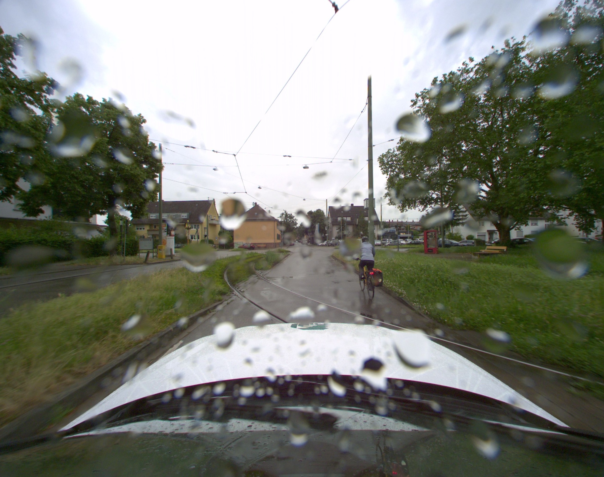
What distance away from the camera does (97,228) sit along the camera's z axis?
2612 cm

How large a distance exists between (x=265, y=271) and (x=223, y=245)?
148 ft

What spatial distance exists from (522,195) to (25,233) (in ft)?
116

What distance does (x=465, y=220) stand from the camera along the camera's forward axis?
6296 centimetres

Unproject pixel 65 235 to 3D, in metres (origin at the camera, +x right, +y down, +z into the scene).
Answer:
(-20.84, -0.13, 19.57)

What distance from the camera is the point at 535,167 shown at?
1465 centimetres

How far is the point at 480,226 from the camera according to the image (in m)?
58.8

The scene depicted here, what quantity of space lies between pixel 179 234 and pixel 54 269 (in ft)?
163

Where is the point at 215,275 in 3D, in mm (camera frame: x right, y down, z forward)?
(-3712, 1549, 9212)

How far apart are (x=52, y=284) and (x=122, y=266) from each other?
693 cm

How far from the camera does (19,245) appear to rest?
15.5 m

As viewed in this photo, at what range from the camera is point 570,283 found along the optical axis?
4.72m

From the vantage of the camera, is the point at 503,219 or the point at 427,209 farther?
the point at 427,209

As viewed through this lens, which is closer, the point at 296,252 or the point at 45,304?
the point at 45,304

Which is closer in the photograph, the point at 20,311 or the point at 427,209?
the point at 20,311

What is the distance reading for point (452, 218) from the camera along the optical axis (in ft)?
187

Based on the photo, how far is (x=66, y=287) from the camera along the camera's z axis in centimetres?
802

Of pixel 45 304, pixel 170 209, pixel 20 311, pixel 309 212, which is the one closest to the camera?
pixel 20 311

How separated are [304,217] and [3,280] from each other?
234 ft

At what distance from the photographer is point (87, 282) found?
9061 millimetres

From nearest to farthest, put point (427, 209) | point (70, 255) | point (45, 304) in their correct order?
point (45, 304)
point (70, 255)
point (427, 209)

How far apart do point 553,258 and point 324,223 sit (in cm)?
5962

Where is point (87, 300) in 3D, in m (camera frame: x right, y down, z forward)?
(-4.02, 1.16, 4.16)
